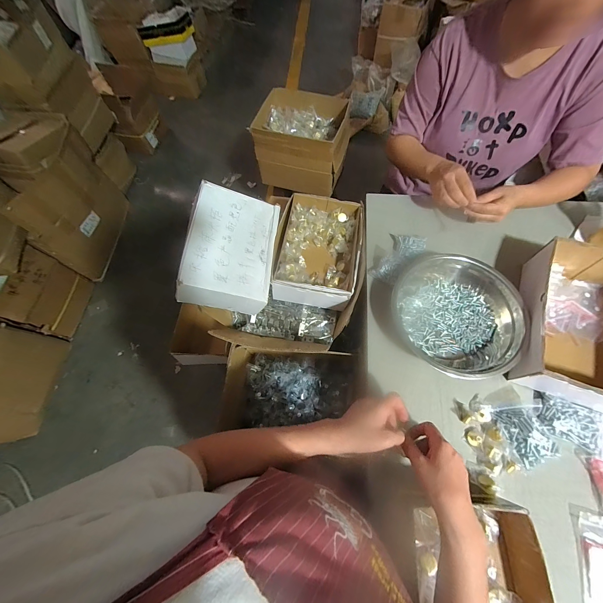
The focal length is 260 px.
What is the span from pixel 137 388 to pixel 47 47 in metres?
1.550

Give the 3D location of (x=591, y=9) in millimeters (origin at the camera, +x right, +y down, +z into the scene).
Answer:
(459, -462, 416)

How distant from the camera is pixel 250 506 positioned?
9.34 inches

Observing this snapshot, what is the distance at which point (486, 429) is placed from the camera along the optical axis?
482mm

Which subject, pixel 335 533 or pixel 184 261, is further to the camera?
pixel 184 261

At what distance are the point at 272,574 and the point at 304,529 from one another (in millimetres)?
59

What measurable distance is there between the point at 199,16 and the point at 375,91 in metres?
1.417

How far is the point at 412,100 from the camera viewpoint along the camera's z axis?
67.1 centimetres

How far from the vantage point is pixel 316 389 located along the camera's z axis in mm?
745

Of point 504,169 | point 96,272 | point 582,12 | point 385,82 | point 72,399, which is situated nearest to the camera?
point 582,12

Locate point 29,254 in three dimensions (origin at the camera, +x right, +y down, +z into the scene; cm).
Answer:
(-119.6, -20.8, 115.8)

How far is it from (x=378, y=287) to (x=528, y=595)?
531 mm

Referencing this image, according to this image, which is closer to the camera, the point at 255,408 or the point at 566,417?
the point at 566,417

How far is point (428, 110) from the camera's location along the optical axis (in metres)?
0.665

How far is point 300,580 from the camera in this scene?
0.205 metres

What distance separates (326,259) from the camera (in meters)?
0.742

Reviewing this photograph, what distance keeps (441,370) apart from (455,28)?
2.371 ft

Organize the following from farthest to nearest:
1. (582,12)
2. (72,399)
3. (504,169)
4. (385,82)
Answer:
(385,82), (72,399), (504,169), (582,12)

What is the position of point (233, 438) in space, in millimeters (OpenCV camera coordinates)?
(-102, 205, 394)

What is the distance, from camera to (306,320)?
2.312 feet

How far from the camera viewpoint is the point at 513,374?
49.8 centimetres

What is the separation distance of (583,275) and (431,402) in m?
0.434

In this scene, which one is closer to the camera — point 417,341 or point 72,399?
point 417,341
